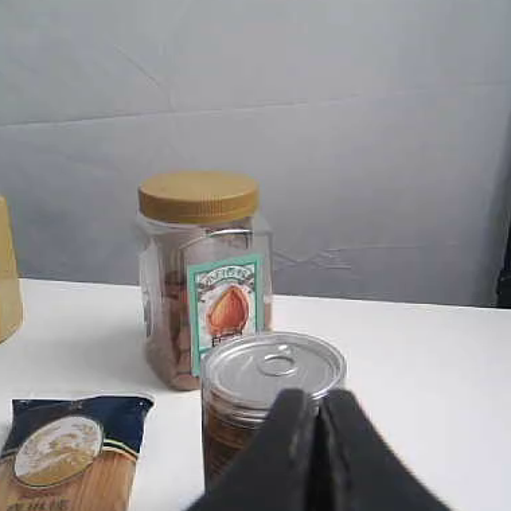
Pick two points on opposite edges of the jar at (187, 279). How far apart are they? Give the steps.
Real size ~ 10.7 cm
Endpoints: (140, 281), (270, 278)
Size in the image = sqrt((270 - 140)**2 + (281 - 278)**2) = 130 px
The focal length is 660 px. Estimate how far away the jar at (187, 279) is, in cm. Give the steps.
Depth = focal length * real size / size in the image = 660 * 10.7 / 130 = 54.3 cm
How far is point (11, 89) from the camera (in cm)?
91.9
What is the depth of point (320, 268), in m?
1.001
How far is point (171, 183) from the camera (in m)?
0.528
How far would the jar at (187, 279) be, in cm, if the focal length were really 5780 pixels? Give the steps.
Depth = focal length * real size / size in the image = 5780 * 10.7 / 130 = 475.7 cm
